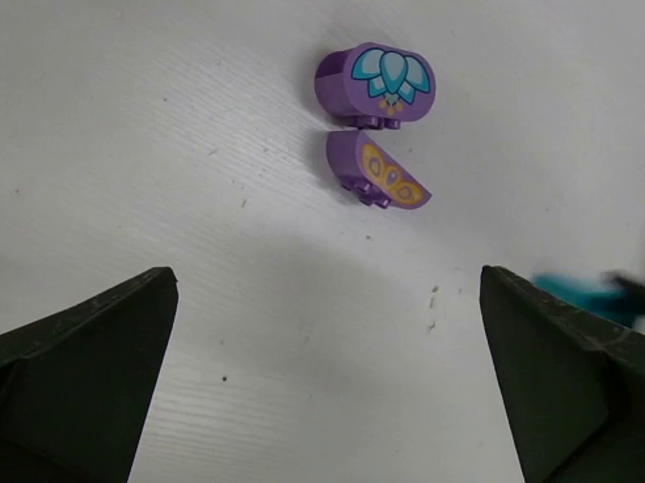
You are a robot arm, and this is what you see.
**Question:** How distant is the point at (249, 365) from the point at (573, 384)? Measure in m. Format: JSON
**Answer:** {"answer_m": 0.225}

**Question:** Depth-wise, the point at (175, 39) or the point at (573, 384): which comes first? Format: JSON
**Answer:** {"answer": "point at (573, 384)"}

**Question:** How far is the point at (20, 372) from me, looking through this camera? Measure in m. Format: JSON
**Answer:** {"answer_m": 0.083}

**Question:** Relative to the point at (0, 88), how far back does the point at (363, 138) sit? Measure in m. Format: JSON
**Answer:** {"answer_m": 0.056}

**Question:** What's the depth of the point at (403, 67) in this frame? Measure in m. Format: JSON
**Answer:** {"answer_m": 0.276}

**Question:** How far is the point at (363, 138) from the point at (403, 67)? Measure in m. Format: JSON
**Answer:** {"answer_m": 0.046}

